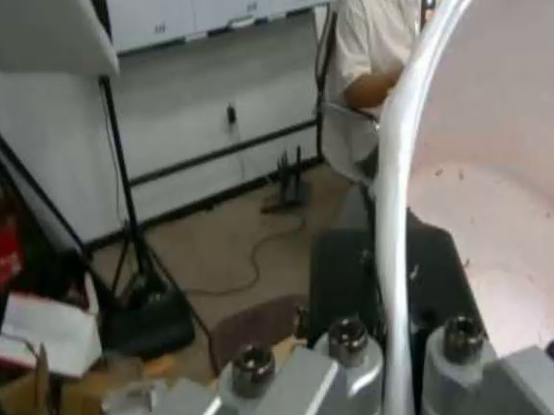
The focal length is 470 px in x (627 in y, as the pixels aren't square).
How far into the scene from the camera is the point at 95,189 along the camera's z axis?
281.0 cm

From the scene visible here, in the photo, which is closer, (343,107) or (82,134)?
(343,107)

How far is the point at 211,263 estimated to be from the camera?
260.7 centimetres

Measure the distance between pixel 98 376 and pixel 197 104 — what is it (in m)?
1.497

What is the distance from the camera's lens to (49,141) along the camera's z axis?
2644mm

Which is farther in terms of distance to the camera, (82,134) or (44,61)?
(82,134)

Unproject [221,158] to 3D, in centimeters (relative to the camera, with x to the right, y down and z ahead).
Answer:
(-34.0, -23.2, 306.1)

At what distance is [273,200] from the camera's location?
310.7 cm

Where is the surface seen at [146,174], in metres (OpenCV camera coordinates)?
(-0.744, -0.144, 2.842)

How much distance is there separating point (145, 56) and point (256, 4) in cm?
65.8

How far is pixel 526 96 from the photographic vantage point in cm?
20.0

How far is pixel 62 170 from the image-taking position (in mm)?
2710

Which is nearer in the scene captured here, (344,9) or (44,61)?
(44,61)

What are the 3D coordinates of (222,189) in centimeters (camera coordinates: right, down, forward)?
(-33.9, -8.5, 310.7)

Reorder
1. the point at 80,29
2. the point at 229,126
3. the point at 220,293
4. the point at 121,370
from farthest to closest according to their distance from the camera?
the point at 229,126 → the point at 220,293 → the point at 121,370 → the point at 80,29

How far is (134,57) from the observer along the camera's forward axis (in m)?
2.664

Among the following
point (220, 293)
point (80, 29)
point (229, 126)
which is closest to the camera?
point (80, 29)

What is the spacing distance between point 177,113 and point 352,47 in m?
1.369

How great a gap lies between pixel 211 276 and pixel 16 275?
0.913 m

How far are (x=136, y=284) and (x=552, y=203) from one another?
2.213 metres

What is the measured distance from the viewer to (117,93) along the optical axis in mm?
2696

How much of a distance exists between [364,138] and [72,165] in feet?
5.624

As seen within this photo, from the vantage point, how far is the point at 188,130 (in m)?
2.931
